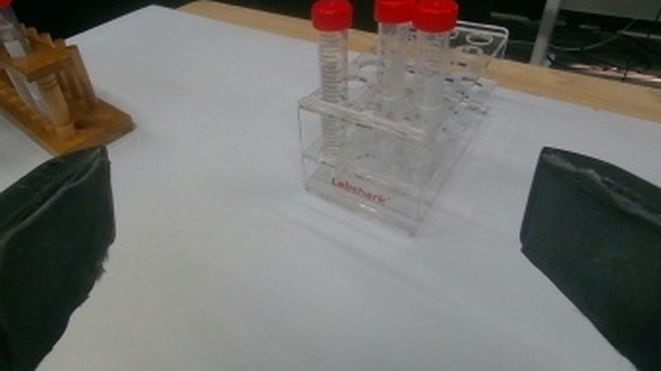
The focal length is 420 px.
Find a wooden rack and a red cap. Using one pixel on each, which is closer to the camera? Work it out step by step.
Wooden rack: pixel (82, 124), depth ~ 36.5 cm
Red cap: pixel (333, 10), depth ~ 21.4 cm
Depths: 21.4 < 36.5
Closer to the camera: red cap
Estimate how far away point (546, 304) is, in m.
0.209
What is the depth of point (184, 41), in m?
0.535
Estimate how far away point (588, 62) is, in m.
1.567
